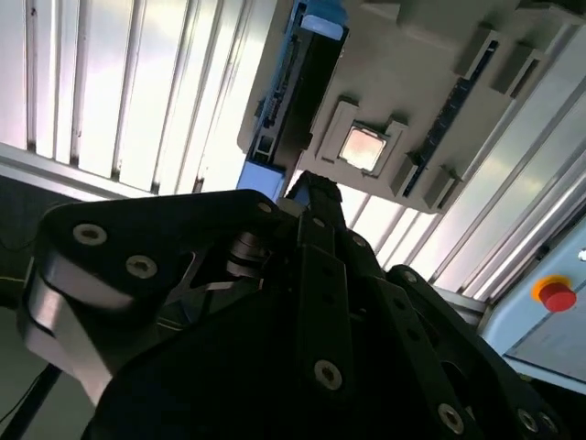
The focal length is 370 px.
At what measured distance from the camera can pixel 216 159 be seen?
0.347 metres

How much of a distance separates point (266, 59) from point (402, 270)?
0.232m

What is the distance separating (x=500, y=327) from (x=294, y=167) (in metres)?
0.357

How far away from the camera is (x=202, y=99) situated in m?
0.318

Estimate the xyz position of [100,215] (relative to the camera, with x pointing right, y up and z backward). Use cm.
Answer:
(-4.2, 0.1, -7.9)

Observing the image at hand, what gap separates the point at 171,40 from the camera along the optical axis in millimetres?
294

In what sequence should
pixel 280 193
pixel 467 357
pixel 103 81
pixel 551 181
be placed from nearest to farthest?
pixel 467 357 → pixel 280 193 → pixel 103 81 → pixel 551 181

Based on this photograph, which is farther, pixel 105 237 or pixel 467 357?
pixel 467 357

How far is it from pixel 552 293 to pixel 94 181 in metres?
0.469

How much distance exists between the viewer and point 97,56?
11.89 inches

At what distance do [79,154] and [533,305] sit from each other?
0.492 m

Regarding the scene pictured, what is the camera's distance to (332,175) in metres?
0.342

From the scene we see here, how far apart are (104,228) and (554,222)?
42.8 centimetres

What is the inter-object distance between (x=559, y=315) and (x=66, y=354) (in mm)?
477

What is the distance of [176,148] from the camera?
343 millimetres

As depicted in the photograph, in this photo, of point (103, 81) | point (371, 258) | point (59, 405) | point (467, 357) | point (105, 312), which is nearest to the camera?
point (105, 312)

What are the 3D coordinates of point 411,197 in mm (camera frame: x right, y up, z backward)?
(116, 20, -349)

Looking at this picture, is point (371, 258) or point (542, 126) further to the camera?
point (542, 126)

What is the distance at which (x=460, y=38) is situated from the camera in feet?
0.511

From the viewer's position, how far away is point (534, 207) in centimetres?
36.3

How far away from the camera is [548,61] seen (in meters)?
0.293

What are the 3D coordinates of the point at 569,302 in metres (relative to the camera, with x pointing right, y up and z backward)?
(0.274, -0.083, -0.354)
